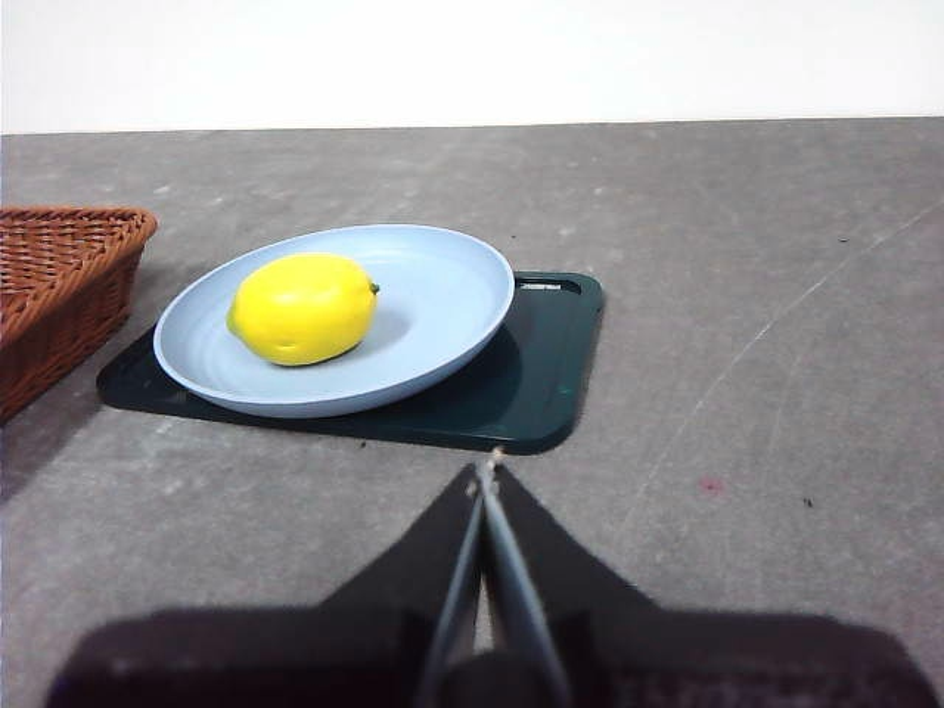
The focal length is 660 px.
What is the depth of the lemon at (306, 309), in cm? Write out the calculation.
True size ~ 7.4 cm
Opposite edges: (230, 309), (373, 309)
Size in the image = 373 - 230 = 143 px
Distance = focal length * true size / size in the image = 660 * 7.4 / 143 = 34.2 cm
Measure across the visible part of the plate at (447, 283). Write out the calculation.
True size ~ 18.9 cm
Opposite edges: (157, 357), (513, 286)
Size in the image = sqrt((513 - 157)**2 + (357 - 286)**2) = 363 px
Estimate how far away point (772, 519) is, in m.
0.266
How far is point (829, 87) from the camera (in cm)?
66.7
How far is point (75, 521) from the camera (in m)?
0.296
